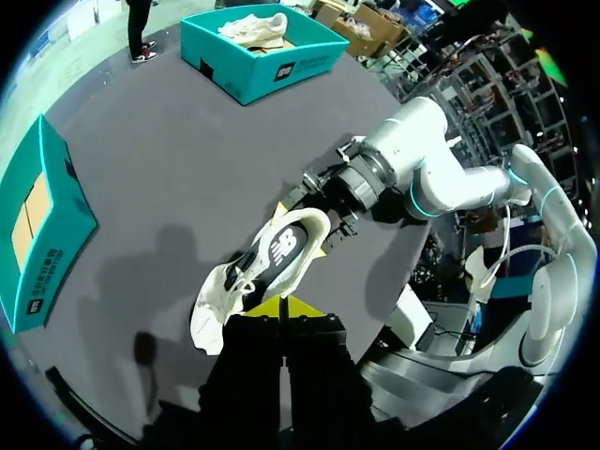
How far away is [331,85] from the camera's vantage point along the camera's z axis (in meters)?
0.50

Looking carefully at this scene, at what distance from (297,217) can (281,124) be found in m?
0.25

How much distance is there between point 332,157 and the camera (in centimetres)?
44.1

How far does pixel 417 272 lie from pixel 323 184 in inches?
59.05

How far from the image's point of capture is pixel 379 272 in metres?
0.43

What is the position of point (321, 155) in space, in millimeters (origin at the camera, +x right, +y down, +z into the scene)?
(64, -157, 431)

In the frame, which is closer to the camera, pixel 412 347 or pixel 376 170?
pixel 376 170

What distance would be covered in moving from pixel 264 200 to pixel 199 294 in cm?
20.6

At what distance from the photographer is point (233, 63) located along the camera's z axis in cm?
28.6

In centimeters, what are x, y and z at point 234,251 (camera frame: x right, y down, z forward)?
(-10.0, 4.8, 33.2)

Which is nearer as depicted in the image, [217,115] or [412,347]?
[217,115]

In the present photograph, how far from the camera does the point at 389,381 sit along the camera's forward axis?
1.547ft

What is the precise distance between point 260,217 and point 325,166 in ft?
0.63

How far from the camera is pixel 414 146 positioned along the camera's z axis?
26.0 centimetres

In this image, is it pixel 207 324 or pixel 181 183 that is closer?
pixel 207 324

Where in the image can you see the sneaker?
(258,276)

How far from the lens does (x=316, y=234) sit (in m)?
0.30

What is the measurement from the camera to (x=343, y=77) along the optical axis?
1.763 feet
